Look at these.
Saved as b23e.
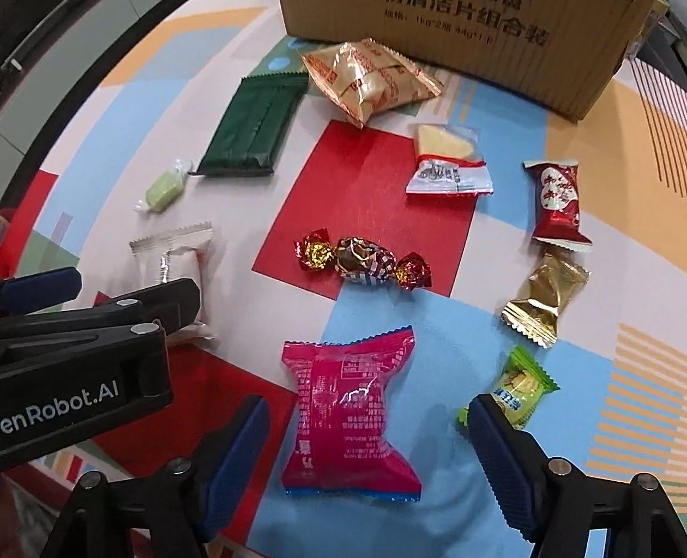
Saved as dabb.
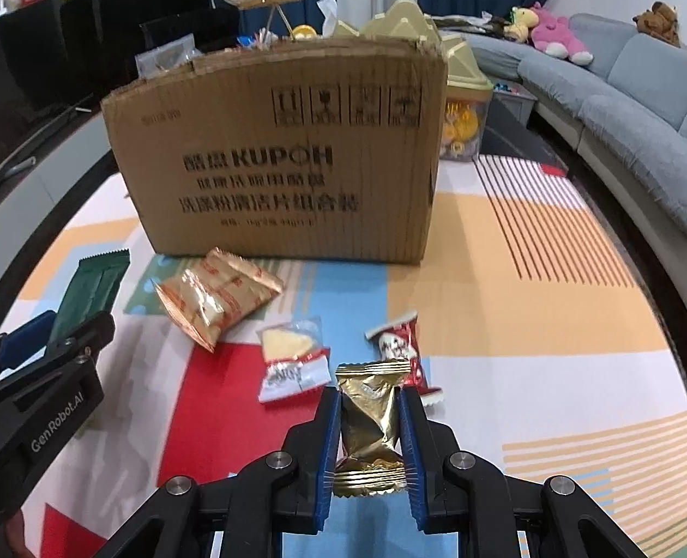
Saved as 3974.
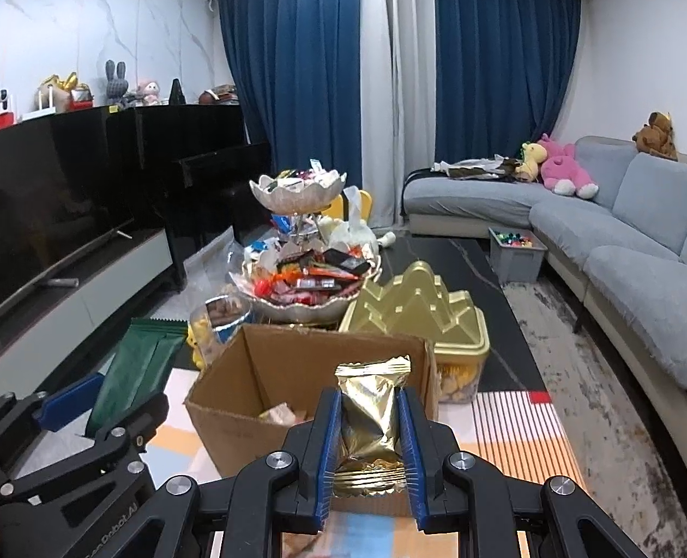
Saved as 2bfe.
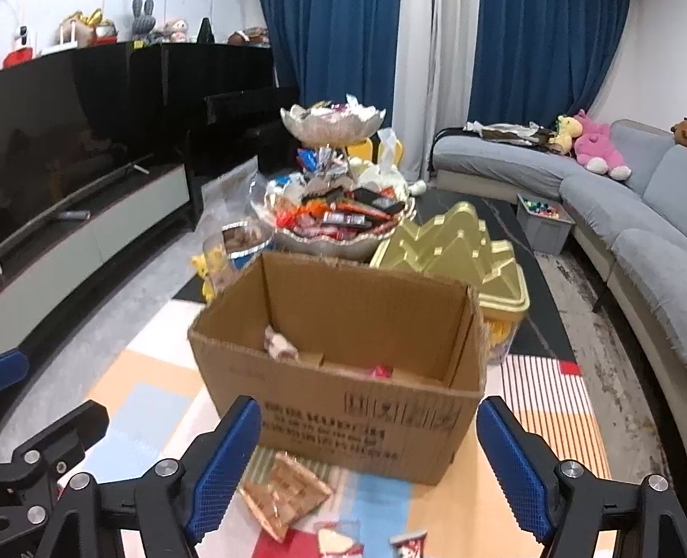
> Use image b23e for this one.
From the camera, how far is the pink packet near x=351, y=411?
About 11.2 cm
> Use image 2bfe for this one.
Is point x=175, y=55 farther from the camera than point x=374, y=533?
Yes
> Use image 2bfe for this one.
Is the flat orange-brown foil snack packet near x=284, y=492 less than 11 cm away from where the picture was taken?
No
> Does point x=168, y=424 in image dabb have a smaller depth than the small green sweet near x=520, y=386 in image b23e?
No
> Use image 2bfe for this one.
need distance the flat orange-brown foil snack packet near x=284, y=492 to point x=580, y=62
About 297.2 cm
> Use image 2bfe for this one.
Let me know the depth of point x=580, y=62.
About 167.3 cm
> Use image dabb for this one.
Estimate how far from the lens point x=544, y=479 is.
About 13.6 cm
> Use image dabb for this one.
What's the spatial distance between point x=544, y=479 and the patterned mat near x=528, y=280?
About 15.4 cm
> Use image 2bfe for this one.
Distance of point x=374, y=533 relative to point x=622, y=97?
About 317.9 cm
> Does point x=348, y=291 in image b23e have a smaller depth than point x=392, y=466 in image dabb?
No
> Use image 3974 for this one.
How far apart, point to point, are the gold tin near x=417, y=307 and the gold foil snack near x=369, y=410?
About 32.5 cm
